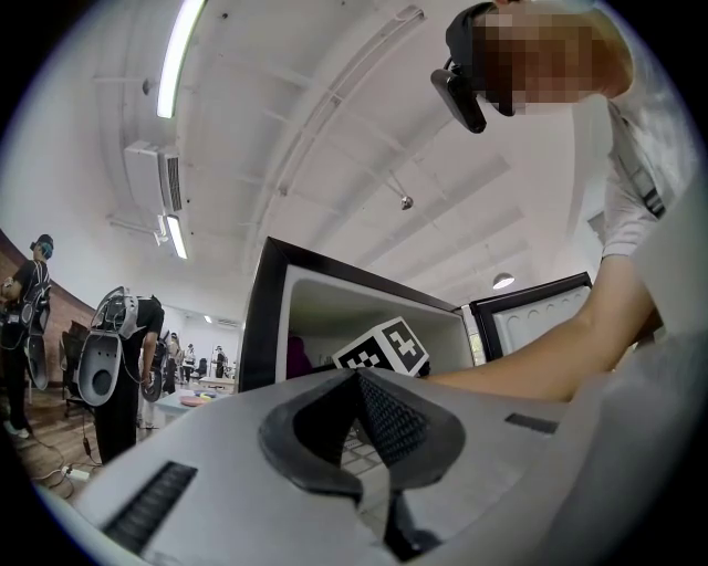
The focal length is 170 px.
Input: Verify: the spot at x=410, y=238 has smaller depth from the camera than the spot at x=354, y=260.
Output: yes
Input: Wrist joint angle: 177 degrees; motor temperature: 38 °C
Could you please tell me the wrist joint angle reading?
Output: 177 degrees
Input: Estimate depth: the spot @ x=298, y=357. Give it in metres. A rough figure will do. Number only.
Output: 0.3
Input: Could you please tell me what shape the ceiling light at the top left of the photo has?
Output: It is a long, narrow tube or strip shape.
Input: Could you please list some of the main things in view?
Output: Gripper jaws, open fridge, patterned cube, people, ceiling lights
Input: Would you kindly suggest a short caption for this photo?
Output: Reaching into an open mini fridge
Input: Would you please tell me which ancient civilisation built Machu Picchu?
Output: The Inca
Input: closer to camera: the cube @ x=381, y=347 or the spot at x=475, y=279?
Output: cube @ x=381, y=347
